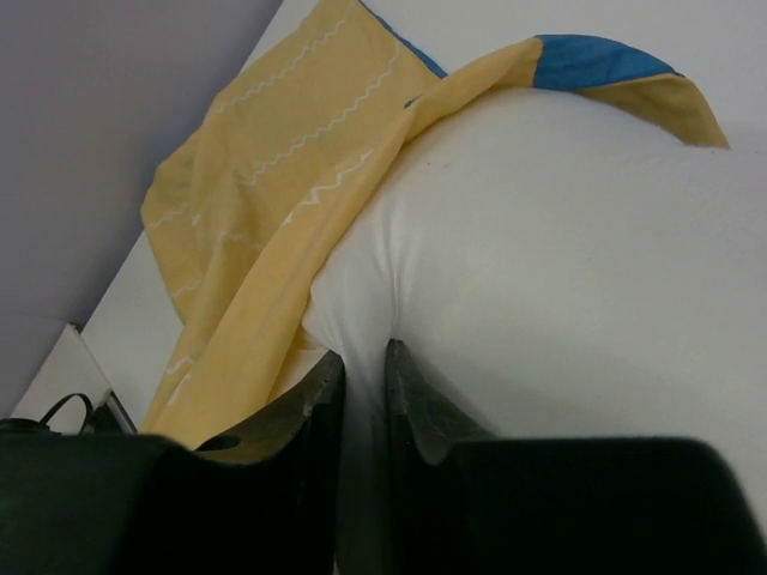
Prompt: Would a move to the left bring the gripper in line with the yellow cloth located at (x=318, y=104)? Answer yes or no.
Response: Yes

Prompt: I'm aiming for the white pillow located at (x=563, y=260): left or right from here?
Response: Right

Prompt: How far past the fingertips, in the pointing direction, is the white pillow located at (x=563, y=260) in mm?
Response: Approximately 33 mm

